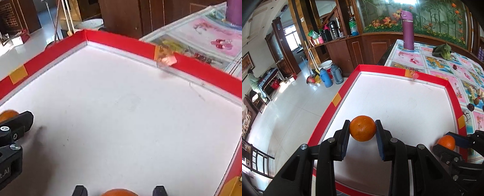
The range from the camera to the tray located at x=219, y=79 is 20 cm.
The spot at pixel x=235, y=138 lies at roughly 16 cm from the camera.
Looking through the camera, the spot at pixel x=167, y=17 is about 139 cm away.
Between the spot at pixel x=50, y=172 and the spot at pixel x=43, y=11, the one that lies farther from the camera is the spot at pixel x=43, y=11.
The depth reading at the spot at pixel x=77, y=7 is 187 cm.
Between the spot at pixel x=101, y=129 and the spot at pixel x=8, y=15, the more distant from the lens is the spot at pixel x=8, y=15.
